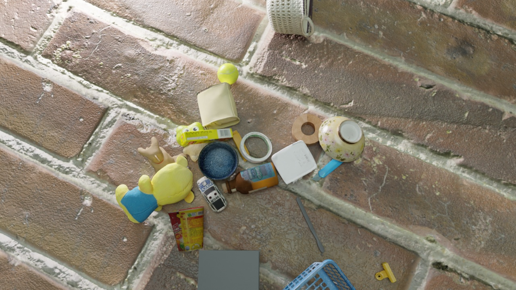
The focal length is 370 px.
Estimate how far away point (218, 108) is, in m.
1.07
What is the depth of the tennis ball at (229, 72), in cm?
113.7
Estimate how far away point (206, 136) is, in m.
1.05
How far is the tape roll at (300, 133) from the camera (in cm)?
110.5
